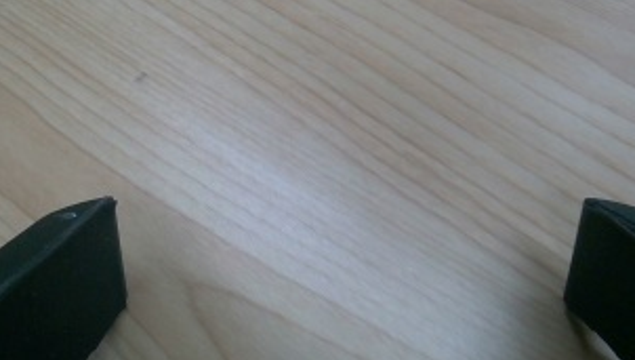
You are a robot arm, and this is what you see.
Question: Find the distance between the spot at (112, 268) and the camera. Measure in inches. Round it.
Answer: 3 in.

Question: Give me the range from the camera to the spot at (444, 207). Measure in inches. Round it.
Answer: 4 in.

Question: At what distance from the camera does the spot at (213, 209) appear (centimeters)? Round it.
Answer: 10 cm.

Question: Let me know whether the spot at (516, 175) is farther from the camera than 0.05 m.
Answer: Yes.

